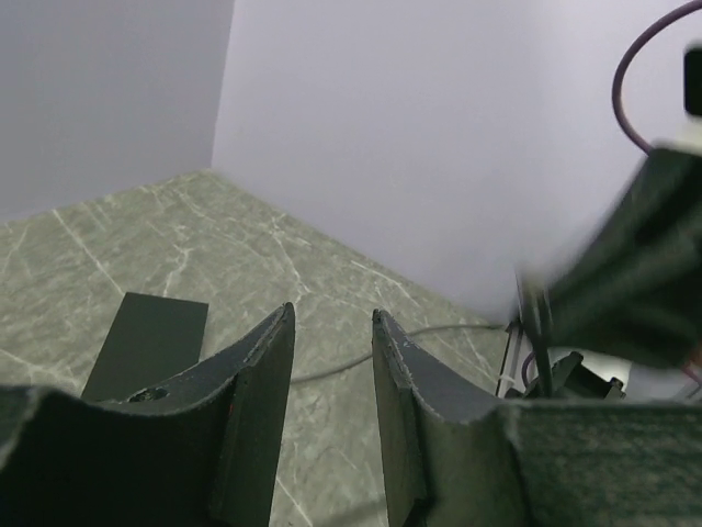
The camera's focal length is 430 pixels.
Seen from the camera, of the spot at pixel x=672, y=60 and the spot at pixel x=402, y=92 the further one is the spot at pixel x=402, y=92.
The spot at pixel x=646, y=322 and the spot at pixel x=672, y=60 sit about 22 inches from each other.
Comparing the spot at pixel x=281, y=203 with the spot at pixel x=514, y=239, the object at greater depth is the spot at pixel x=281, y=203.
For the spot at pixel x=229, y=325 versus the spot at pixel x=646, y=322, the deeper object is the spot at pixel x=229, y=325.
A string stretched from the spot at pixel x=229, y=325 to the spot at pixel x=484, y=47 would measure 21 inches.
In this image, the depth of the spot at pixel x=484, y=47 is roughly 25 inches.
